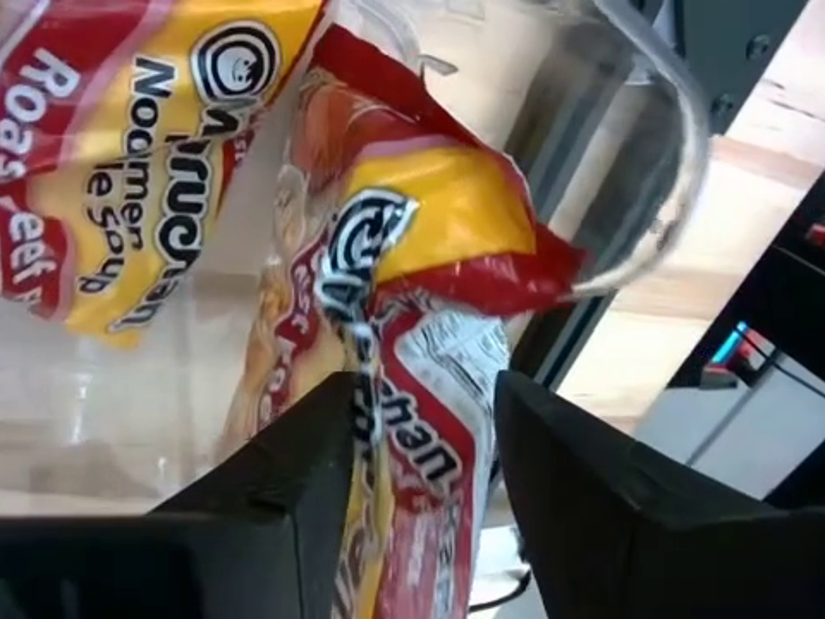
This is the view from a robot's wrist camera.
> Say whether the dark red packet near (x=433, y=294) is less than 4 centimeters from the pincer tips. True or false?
true
